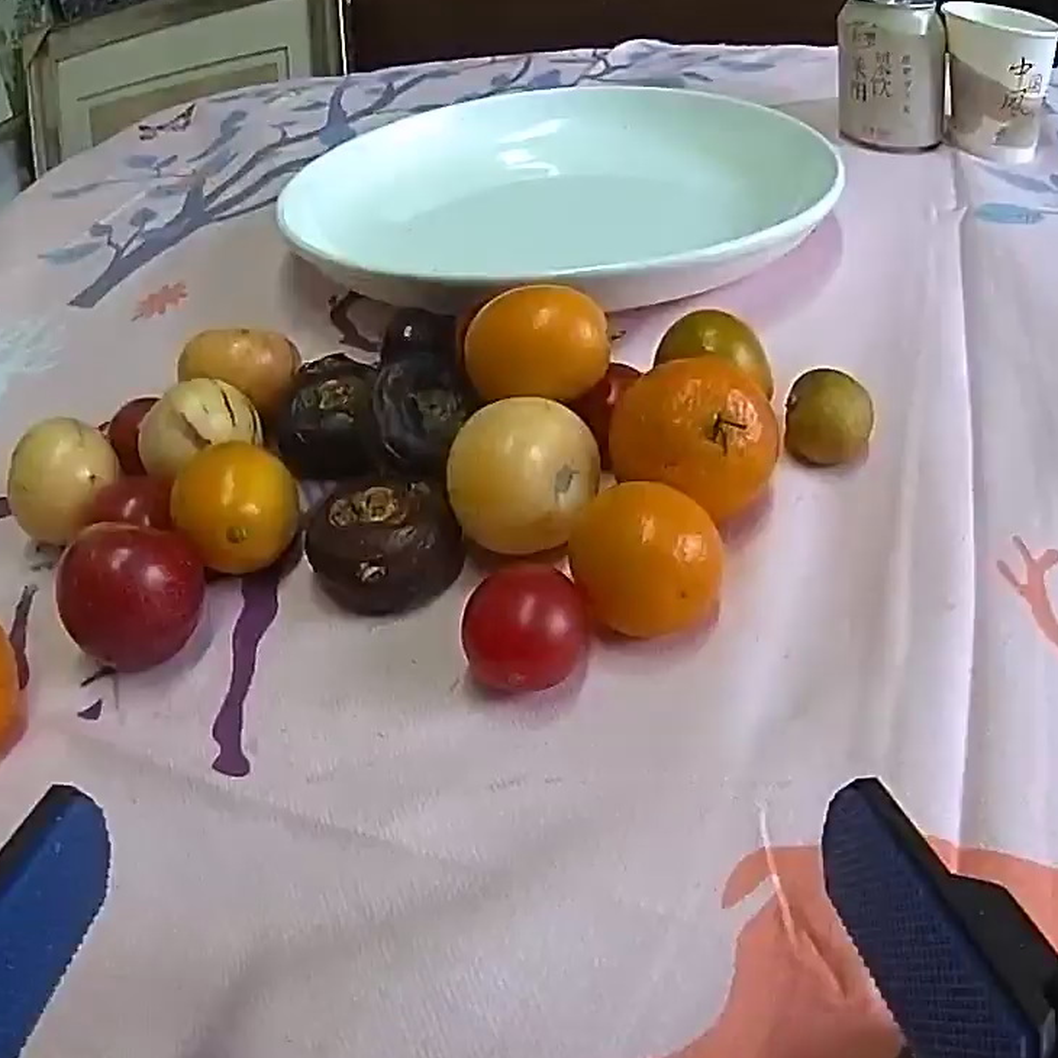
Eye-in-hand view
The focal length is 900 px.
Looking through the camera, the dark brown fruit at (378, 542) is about twenty-three centimetres away.
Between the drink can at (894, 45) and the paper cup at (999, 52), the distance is six centimetres.
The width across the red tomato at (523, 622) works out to three centimetres.
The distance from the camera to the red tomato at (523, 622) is twenty centimetres.
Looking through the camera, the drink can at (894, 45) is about thirty-nine centimetres away.
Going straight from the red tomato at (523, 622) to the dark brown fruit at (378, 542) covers five centimetres.
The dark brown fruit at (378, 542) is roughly four centimetres across.
